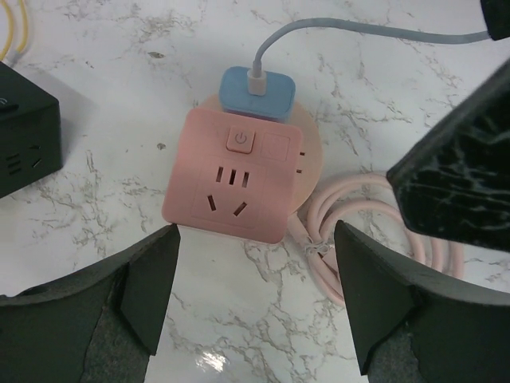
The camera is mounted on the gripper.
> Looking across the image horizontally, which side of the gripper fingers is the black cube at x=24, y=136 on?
Left.
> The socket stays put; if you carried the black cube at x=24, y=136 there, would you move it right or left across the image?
Right.
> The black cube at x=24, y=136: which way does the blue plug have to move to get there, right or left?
Left.
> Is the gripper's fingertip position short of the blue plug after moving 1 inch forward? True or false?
True.
